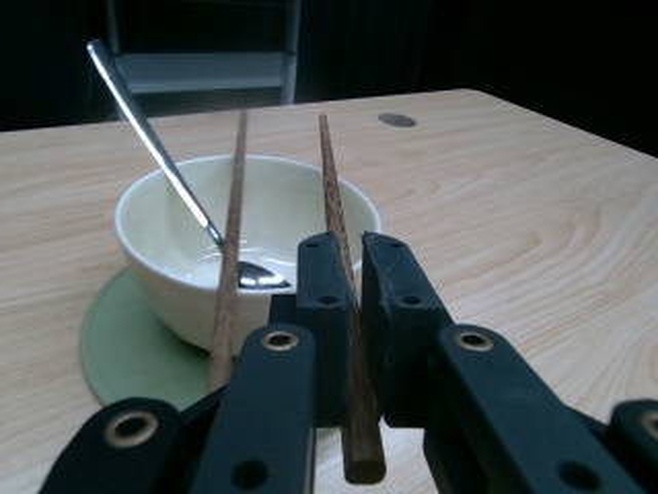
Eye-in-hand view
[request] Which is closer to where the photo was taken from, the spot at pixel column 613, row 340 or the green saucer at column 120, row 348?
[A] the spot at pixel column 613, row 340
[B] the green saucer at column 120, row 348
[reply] B
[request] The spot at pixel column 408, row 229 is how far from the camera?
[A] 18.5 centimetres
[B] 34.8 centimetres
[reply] B
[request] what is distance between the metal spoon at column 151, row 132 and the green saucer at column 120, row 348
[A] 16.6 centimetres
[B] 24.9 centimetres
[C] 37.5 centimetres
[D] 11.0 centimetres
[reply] D
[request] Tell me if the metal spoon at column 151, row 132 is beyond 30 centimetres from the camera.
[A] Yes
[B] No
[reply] B
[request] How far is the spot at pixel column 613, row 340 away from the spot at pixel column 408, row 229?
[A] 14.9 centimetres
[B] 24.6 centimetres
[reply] A
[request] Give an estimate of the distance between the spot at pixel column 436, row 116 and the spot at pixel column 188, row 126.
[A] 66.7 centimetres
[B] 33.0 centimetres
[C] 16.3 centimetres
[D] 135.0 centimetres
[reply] B
